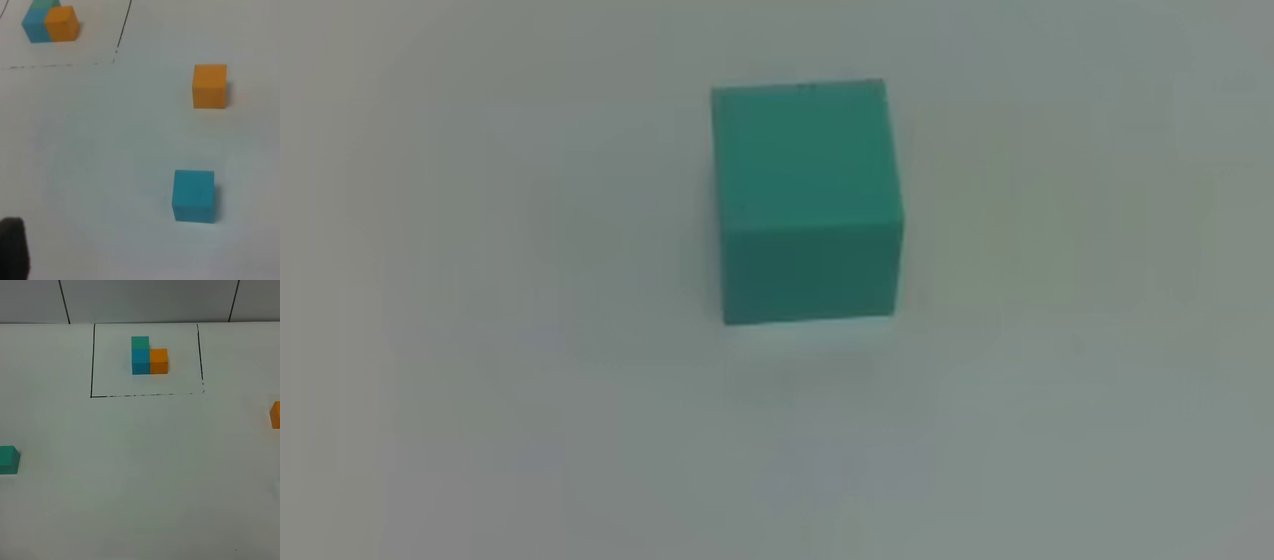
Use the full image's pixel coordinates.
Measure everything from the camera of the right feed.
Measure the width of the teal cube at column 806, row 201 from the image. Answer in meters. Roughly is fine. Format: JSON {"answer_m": 0.04}
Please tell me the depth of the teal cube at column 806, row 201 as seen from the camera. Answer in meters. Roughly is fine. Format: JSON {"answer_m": 0.38}
